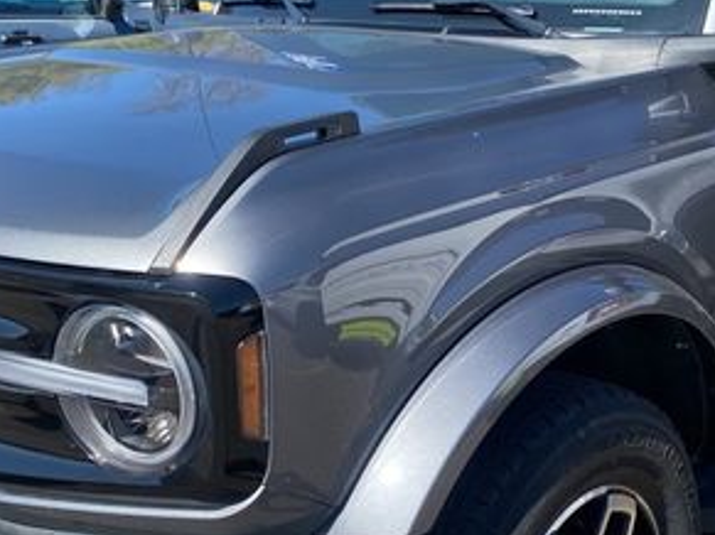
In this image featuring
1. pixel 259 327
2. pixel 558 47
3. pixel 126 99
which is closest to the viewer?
pixel 259 327

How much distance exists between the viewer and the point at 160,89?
2374 mm

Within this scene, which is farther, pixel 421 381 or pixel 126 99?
pixel 126 99

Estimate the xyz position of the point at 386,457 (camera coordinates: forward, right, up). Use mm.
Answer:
(1883, 45, -292)

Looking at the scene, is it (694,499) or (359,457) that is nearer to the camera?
(359,457)

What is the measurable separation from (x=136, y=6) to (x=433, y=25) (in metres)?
5.70

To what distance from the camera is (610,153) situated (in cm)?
233

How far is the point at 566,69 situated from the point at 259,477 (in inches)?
46.7

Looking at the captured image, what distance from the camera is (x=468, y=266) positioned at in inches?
79.6

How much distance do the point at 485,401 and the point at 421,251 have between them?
257 millimetres

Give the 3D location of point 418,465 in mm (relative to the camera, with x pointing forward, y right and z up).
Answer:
(1863, 93, -300)

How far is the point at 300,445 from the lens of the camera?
1.81 meters

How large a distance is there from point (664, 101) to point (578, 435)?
0.75 meters

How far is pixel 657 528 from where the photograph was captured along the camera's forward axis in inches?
95.9

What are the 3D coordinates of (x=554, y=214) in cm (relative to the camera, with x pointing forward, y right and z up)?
(218, 35, 9)

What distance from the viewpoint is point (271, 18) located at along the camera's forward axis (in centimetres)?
342

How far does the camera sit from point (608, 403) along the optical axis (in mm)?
2257

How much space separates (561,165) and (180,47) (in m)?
1.09

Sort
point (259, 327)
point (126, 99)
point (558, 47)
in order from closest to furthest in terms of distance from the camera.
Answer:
point (259, 327) → point (126, 99) → point (558, 47)

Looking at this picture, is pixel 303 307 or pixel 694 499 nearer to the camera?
pixel 303 307

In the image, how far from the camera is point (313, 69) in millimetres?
2533

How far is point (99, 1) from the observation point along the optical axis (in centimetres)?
802

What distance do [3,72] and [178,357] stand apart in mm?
1237
